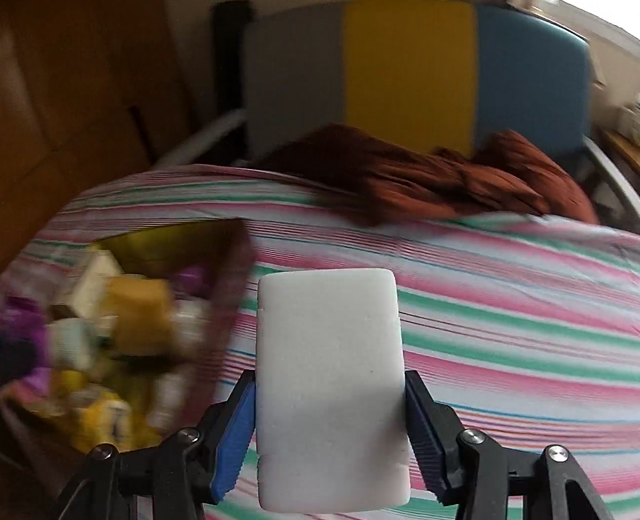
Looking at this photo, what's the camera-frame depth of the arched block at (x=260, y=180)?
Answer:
arched block not found
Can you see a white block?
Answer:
yes
